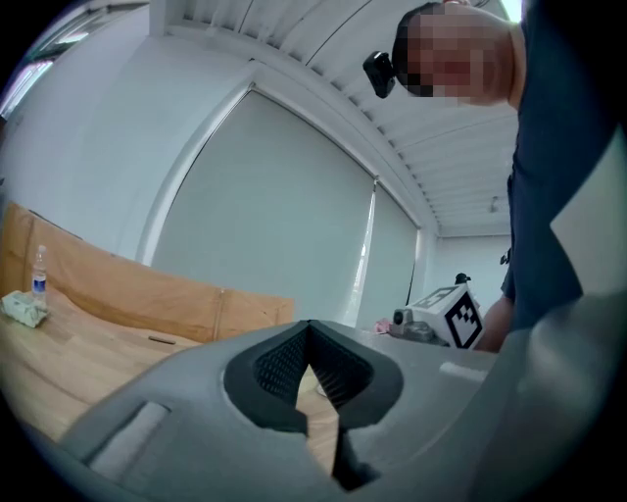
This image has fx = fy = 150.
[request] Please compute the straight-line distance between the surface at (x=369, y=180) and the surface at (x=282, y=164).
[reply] ~124.4 cm
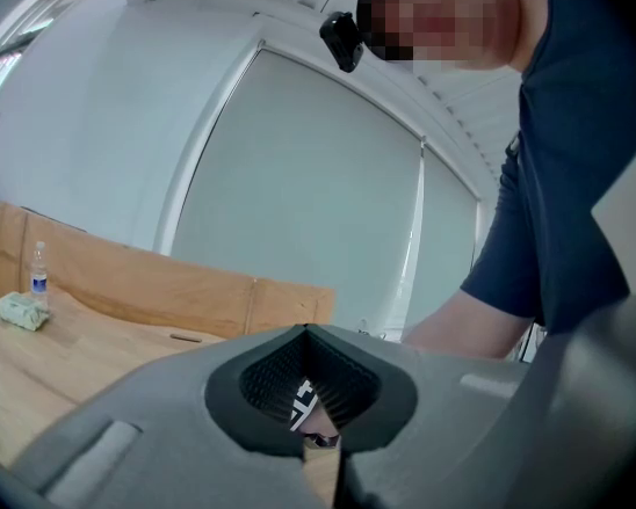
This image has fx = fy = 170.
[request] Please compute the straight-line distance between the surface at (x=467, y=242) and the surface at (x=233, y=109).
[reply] ~309.2 cm
